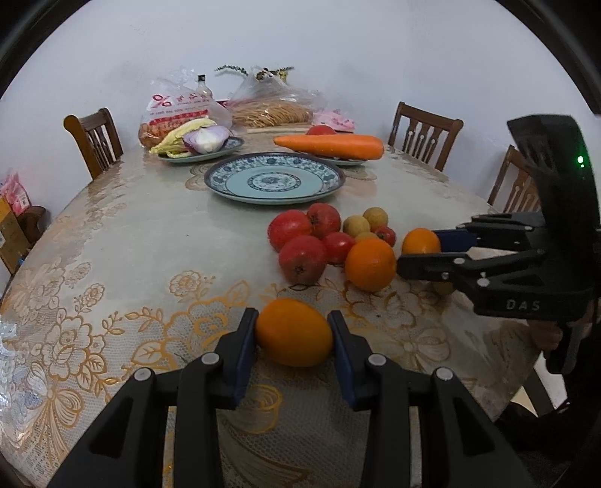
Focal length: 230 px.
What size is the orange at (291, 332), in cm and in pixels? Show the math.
Real span ≈ 3.4 cm
Opposite edges: (255, 332), (332, 332)
Span in pixels = 332 - 255 = 77 px
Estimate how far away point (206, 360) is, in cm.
7.0
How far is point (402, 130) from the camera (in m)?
1.109
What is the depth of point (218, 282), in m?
0.154
